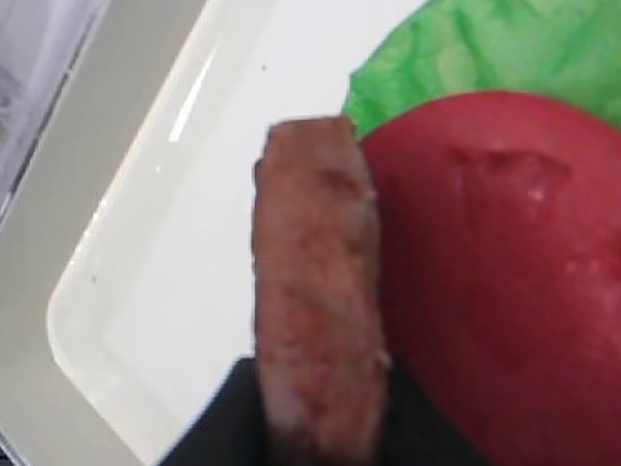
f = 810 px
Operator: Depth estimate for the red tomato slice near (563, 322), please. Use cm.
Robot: 14.0 centimeters
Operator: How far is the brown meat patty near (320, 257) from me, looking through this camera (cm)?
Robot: 9.4 centimeters
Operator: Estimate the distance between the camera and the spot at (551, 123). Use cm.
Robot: 14.1 centimeters
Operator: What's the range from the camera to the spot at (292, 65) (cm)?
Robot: 20.3 centimeters
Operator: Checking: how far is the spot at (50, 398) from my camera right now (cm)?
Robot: 25.1 centimeters
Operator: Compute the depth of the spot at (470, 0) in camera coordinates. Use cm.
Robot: 15.1 centimeters
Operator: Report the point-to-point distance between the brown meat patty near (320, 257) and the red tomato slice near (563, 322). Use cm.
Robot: 6.4 centimeters
